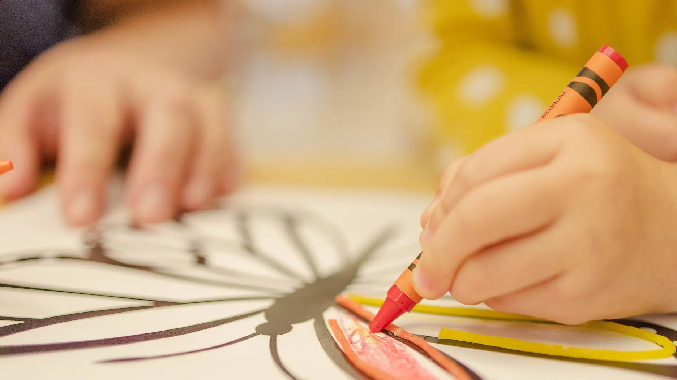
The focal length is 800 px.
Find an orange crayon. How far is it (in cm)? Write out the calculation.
Pixel: (562, 105)
Endpoints: (371, 330), (617, 52)
Span in pixels = √((617 − 371)² + (330 − 52)²) = 371 px
True span ≈ 8.3 cm
Depth = focal length × true span / span in pixels = 800 × 8.3 / 371 = 17.9 cm
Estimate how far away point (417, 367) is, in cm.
16.6
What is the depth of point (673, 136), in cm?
22.6
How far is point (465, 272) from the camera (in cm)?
17.1
